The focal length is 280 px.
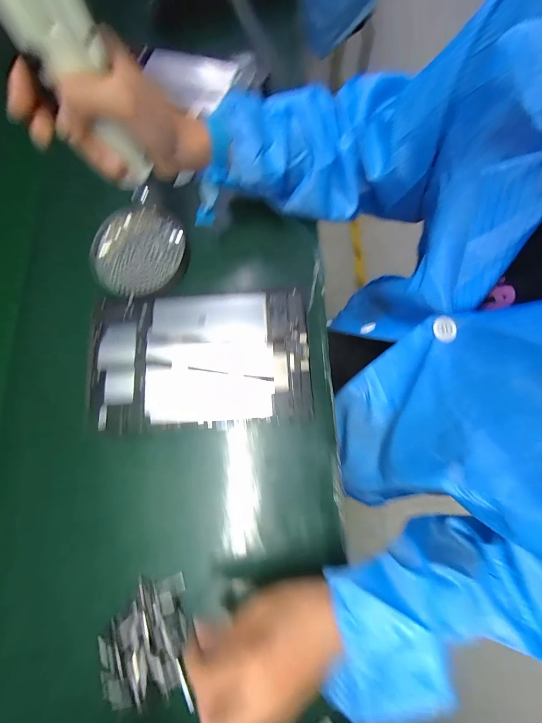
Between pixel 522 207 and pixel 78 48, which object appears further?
pixel 78 48

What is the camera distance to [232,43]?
529mm

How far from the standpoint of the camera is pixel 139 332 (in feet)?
1.037

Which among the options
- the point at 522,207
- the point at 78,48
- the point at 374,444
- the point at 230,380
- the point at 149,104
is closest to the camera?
the point at 522,207

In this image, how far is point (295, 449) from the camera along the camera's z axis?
318 mm

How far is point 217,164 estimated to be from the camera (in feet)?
0.922

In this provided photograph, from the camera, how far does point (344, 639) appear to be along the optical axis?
0.228m

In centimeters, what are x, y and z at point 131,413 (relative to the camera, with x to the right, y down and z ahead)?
(-15.0, 5.6, 30.0)

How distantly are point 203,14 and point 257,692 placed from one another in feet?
2.793

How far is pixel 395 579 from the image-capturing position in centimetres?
25.1

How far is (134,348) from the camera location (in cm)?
31.8

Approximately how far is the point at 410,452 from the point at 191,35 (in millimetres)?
762

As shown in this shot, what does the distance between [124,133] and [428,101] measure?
0.265 meters

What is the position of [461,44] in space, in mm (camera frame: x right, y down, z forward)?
(150, -249, 219)

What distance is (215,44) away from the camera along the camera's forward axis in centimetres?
52.6

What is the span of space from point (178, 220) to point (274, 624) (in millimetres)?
436

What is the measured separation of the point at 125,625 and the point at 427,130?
22.29 inches

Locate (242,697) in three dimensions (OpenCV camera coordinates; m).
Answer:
(-0.021, 0.247, 0.205)

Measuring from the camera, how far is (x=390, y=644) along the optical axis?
22.2 cm

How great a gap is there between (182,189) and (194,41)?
0.436 meters

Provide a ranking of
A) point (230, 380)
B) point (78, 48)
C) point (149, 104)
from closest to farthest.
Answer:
1. point (78, 48)
2. point (149, 104)
3. point (230, 380)

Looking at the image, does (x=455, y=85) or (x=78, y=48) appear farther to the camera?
(x=455, y=85)

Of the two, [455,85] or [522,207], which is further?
[455,85]
